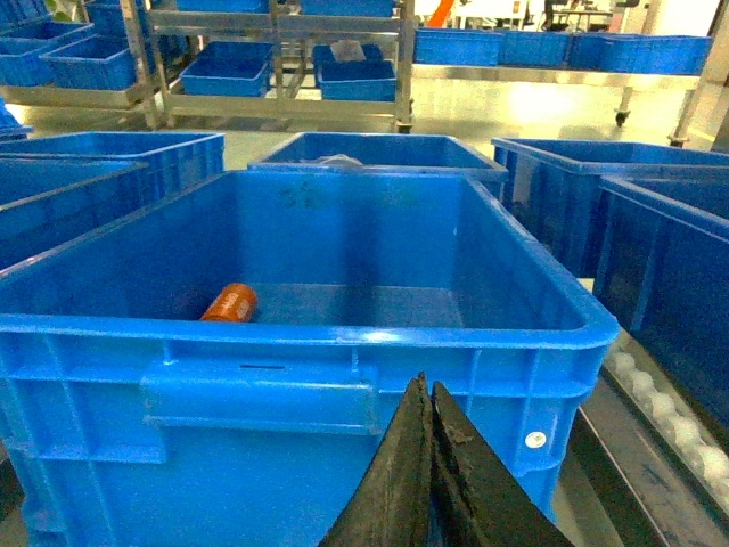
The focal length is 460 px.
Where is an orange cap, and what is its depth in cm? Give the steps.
Position in the image: (231, 301)
Edge pixels: (213, 301), (256, 303)
Size in the image = √((256 − 213)² + (303 − 301)²) = 43 px
Physical size ≈ 5.0 cm
Distance from the camera = focal length × physical size / size in the image = 460 × 5.0 / 43 = 53.5 cm
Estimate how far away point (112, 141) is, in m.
1.022
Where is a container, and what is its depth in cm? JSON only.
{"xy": [341, 336], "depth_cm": 19.2}
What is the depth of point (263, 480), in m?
0.238
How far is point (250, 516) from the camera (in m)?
0.250
